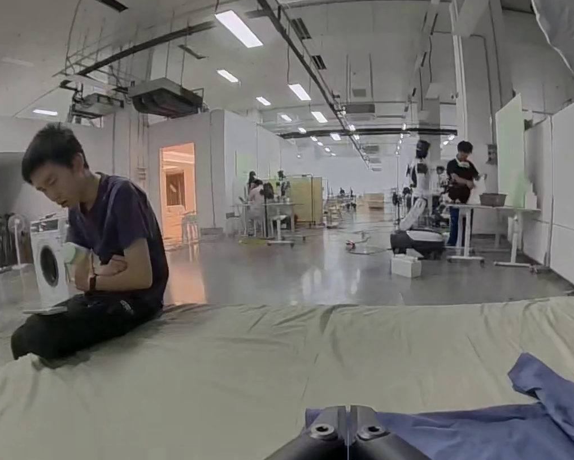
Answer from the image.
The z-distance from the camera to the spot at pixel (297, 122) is 7.8m.
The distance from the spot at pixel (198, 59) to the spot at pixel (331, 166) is 4.1m.
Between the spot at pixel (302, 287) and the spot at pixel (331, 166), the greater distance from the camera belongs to the spot at pixel (331, 166).
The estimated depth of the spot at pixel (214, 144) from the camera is 7.1m.
